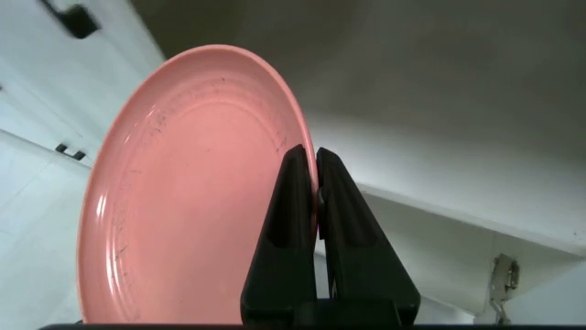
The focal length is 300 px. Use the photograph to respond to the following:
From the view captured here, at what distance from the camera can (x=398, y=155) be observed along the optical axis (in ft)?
0.978

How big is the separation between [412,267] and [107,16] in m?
0.520

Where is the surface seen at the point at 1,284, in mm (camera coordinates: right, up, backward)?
(-846, -346, -857)

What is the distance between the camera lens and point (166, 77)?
171 millimetres

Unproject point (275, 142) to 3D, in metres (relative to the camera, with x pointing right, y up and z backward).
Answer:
(-0.007, 0.011, -0.139)

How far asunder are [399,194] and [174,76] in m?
0.216

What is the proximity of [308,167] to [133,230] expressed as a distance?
0.443 ft

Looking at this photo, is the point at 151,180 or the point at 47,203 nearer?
the point at 151,180

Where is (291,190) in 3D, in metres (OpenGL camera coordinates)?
(0.000, -0.008, -0.097)

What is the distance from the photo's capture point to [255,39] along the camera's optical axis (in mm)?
477

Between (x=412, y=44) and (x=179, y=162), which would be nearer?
(x=179, y=162)

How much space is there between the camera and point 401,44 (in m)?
0.392

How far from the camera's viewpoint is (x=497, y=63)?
1.095 feet

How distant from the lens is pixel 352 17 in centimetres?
45.2

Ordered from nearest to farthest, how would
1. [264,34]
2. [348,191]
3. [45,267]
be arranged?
[348,191], [264,34], [45,267]

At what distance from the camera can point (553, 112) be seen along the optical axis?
0.931 feet

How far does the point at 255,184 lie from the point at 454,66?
0.320 metres

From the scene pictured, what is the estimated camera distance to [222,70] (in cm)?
15.6

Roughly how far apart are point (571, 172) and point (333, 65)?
275 millimetres

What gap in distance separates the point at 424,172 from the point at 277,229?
235 mm

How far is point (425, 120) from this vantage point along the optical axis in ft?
1.027

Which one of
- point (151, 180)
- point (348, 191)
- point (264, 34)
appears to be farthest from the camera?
point (264, 34)

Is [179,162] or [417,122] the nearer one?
[179,162]
